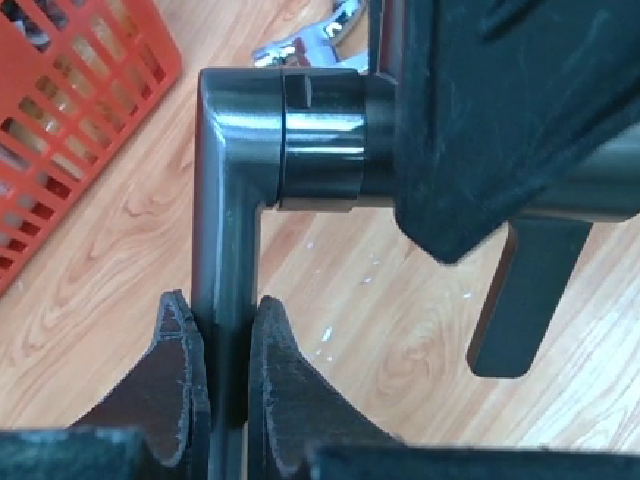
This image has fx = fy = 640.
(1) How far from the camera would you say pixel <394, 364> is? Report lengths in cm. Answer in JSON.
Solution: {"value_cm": 35.0}
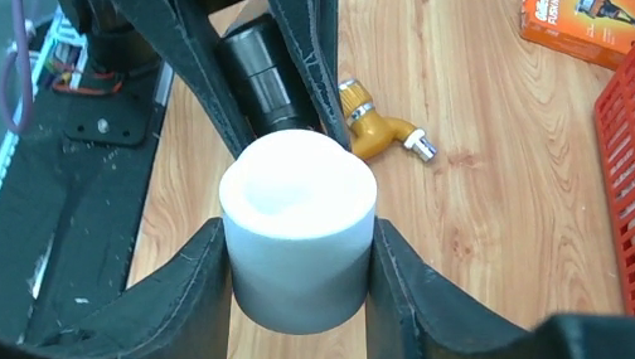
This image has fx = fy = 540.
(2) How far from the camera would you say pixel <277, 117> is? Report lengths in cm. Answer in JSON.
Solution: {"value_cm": 18.6}
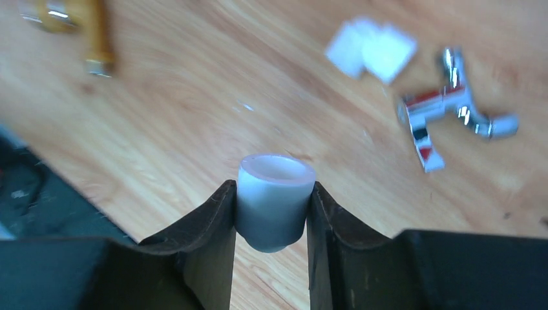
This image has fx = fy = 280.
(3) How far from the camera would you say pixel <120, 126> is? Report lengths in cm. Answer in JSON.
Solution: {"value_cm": 31.7}
